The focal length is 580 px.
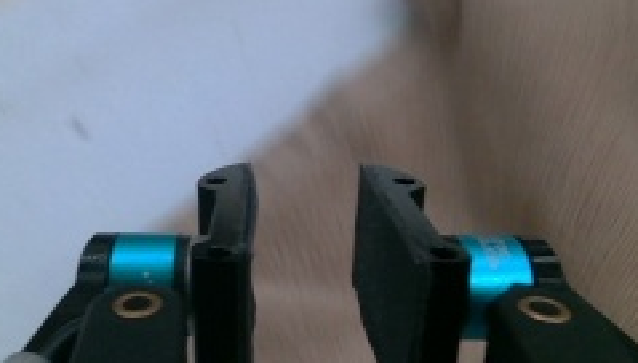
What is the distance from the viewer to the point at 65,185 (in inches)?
8.40

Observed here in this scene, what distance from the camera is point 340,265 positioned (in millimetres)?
209

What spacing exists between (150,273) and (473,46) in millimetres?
194

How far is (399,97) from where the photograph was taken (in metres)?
0.25

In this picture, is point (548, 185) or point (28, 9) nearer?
point (548, 185)

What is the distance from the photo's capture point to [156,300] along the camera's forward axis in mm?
69

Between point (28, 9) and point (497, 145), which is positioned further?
point (28, 9)

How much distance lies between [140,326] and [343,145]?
0.574ft

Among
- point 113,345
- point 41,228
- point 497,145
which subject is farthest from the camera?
point 497,145

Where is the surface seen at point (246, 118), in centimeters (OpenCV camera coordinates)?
(-3.0, -2.6, 23.8)

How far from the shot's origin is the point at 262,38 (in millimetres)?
262

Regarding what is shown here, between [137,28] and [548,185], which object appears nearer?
[548,185]

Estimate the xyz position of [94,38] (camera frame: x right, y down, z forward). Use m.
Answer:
(-0.102, -0.065, 0.252)

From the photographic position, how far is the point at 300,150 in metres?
0.23

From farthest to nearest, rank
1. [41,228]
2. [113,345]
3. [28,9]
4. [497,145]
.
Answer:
[28,9] > [497,145] > [41,228] > [113,345]

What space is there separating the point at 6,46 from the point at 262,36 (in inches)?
4.54

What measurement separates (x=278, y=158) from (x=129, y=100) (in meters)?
0.07

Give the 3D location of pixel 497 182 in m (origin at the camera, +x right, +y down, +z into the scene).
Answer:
(0.065, 0.001, 0.222)

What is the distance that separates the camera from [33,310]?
0.617ft

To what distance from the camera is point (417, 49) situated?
0.26m

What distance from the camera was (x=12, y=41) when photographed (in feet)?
0.81

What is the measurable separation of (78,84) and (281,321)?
134mm

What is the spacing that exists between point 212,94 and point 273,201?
0.191 ft
